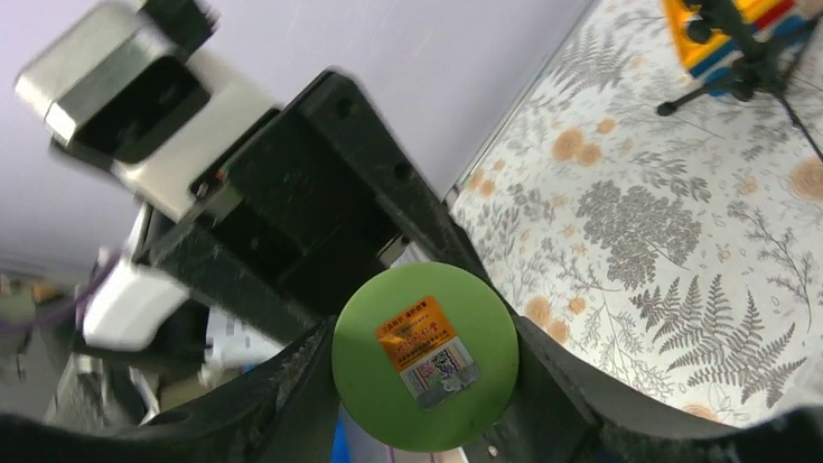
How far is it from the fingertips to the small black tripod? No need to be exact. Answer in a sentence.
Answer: The gap is 42 centimetres.
